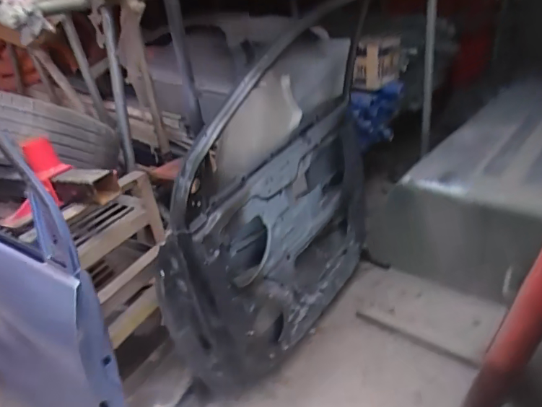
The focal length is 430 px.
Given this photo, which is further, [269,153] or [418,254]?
[418,254]

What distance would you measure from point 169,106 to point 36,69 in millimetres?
1074

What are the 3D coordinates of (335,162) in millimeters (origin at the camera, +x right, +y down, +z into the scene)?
(250, -158, 1644)

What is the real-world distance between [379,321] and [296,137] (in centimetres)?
72.1

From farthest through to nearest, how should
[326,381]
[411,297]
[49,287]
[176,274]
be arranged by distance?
1. [411,297]
2. [326,381]
3. [176,274]
4. [49,287]

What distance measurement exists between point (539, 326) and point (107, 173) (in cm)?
108.3

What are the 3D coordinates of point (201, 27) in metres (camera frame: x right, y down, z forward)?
(-0.294, -0.750, 1.802)

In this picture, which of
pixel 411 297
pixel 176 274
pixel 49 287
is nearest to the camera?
pixel 49 287

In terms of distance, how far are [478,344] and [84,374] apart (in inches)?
46.98

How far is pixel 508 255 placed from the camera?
4.709ft

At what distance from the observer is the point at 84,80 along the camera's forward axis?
2243 millimetres

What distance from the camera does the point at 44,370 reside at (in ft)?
4.015

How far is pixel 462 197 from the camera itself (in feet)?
4.768

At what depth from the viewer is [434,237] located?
154.9 centimetres

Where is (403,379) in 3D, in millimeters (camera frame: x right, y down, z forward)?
(403, 537, 1318)

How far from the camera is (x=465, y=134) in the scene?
1.691 m

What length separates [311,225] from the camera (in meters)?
1.454

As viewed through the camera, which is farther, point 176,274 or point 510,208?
point 510,208

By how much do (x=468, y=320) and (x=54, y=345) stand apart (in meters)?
1.280

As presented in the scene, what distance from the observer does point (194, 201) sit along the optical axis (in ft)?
3.512

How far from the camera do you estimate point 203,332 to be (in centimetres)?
120.5

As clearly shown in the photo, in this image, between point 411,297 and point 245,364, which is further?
point 411,297

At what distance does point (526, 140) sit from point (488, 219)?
42.1cm
